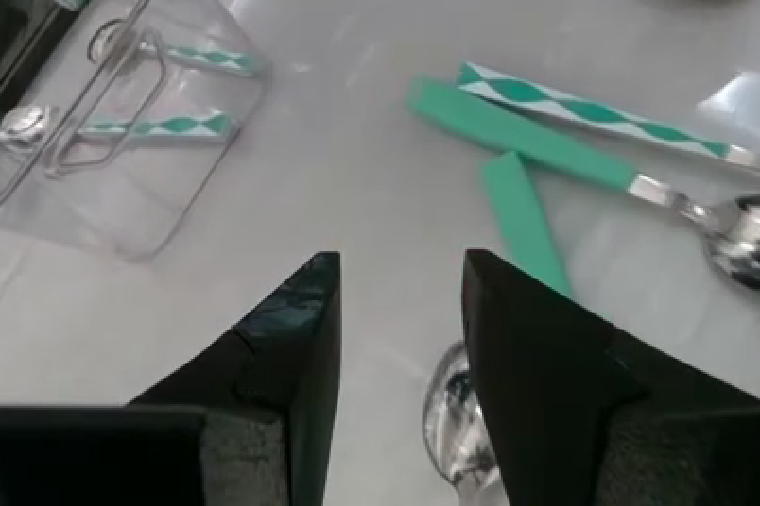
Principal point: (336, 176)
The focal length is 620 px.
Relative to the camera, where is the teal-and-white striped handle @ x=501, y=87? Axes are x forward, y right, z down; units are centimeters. [28.2, 7.6, -4.0]
